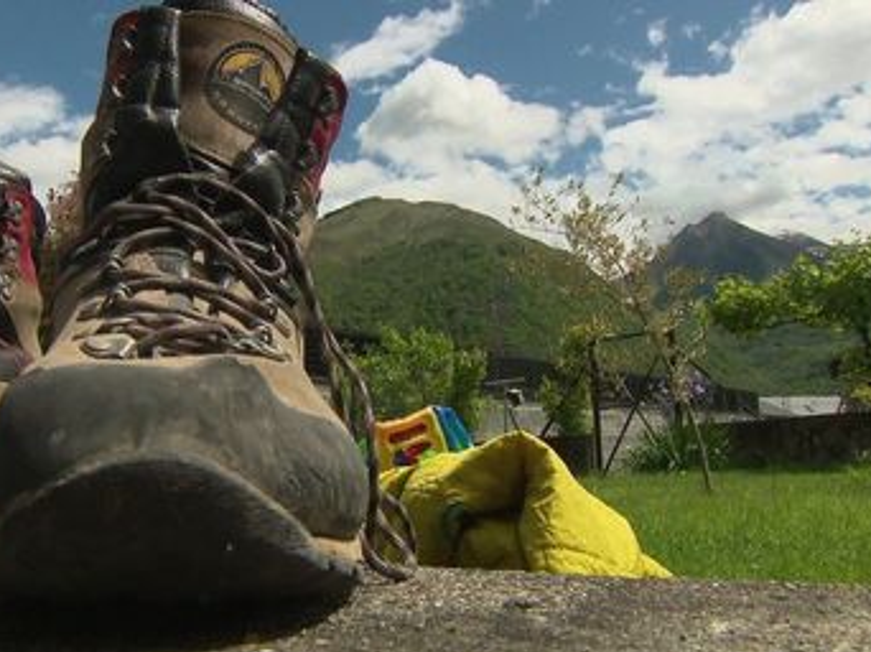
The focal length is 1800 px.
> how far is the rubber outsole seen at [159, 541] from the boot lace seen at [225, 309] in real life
approximately 0.112 meters
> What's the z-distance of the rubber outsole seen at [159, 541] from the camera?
approximately 0.493 meters
